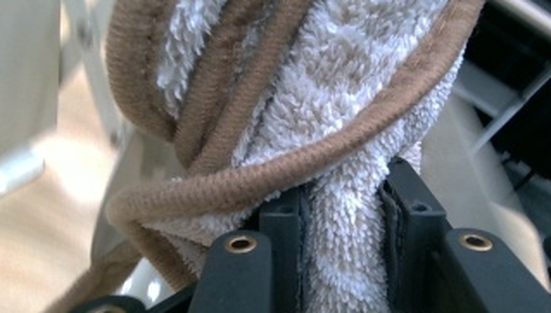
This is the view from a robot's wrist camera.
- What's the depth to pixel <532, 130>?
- about 1746 millimeters
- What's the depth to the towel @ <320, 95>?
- about 80 millimeters
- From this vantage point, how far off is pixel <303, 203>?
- about 81 millimeters
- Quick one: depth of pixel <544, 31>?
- about 1338 millimeters
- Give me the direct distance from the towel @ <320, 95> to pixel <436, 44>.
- about 29 millimeters
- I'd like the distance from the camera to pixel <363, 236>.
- about 78 millimeters
